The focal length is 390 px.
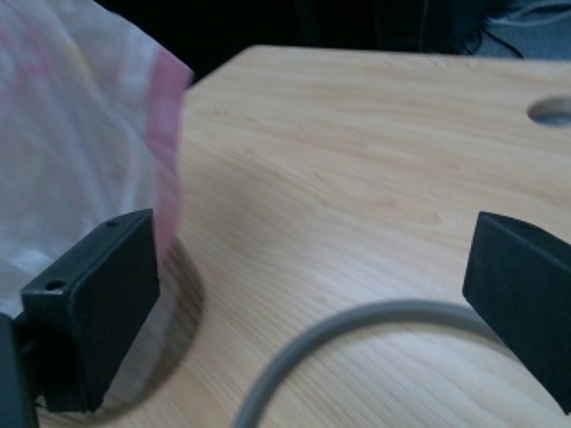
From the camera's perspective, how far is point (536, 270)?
0.250ft

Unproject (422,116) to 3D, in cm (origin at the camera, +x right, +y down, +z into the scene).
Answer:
(14.6, -10.4, 42.0)

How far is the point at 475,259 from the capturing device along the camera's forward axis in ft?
0.31

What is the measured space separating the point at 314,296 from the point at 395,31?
5.112ft

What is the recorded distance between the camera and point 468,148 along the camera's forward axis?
0.36 m

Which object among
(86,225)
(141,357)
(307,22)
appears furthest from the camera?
(307,22)

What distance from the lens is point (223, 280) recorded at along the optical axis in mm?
340

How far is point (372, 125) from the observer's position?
0.44m

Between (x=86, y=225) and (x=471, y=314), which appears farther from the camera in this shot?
(x=471, y=314)

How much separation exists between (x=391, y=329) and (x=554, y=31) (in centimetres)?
181.2

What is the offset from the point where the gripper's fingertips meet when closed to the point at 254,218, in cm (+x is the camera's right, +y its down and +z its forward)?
(-3.6, -0.2, 27.5)

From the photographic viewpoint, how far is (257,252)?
13.87 inches

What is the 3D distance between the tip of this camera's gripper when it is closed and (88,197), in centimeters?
11.2

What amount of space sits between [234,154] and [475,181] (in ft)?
0.91

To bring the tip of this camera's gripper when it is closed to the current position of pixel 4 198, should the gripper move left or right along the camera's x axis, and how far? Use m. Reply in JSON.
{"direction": "left", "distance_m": 0.118}

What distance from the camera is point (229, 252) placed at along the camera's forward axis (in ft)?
1.19

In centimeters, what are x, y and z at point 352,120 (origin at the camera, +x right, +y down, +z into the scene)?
(7.8, -11.0, 45.8)

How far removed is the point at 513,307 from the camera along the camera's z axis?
0.08 meters

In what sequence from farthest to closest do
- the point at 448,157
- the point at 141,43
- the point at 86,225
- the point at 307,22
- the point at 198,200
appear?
the point at 307,22, the point at 198,200, the point at 448,157, the point at 141,43, the point at 86,225

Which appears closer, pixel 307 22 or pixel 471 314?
pixel 471 314

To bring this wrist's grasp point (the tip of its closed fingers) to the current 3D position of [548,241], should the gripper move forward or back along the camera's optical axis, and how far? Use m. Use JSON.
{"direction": "back", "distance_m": 0.034}

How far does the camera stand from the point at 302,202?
382 millimetres

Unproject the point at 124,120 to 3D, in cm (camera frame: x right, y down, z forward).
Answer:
(-8.5, -4.9, 20.1)

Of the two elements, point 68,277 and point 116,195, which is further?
point 116,195

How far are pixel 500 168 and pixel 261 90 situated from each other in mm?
378

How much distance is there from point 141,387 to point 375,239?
212 mm

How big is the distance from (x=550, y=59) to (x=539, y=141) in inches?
55.70
